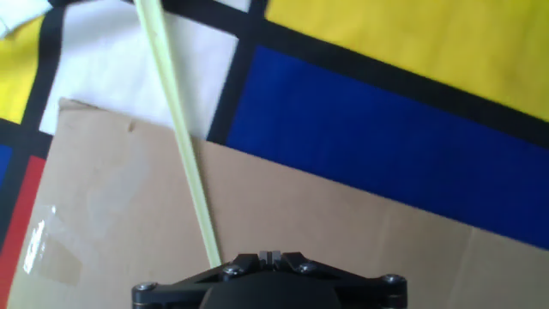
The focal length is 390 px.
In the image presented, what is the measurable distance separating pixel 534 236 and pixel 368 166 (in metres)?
0.190

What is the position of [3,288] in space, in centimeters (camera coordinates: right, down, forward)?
(-29.2, 14.7, 41.1)

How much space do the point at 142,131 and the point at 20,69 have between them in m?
0.143

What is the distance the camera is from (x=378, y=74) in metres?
0.402

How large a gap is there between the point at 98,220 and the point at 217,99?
17.6 centimetres

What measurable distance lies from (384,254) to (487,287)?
11.3 centimetres

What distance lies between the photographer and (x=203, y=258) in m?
0.408

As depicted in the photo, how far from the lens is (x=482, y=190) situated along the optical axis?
40.6cm

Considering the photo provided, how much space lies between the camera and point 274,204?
0.407 metres

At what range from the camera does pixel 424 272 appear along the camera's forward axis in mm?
408

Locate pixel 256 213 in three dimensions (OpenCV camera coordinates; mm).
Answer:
(-22, 65, 407)

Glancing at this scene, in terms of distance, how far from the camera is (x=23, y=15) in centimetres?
38.4

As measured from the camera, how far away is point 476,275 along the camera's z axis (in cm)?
40.8

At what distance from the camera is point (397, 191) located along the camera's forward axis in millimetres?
406

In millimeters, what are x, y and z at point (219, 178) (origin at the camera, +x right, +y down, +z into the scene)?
(-61, 29, 406)

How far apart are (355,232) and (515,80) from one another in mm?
226

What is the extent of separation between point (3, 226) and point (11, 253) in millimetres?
30

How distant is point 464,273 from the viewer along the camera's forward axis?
16.05 inches
